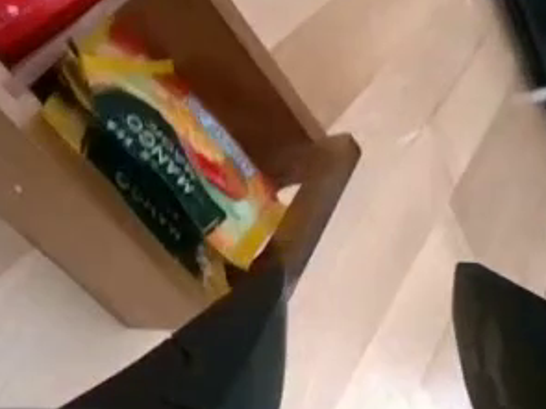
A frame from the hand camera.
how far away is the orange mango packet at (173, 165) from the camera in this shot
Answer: 146 mm.
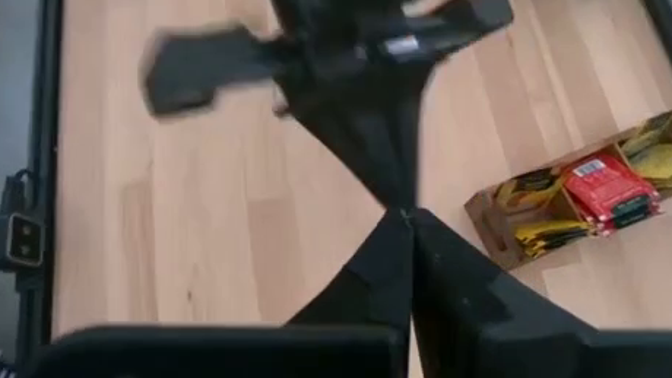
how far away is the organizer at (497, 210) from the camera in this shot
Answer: 444 mm.
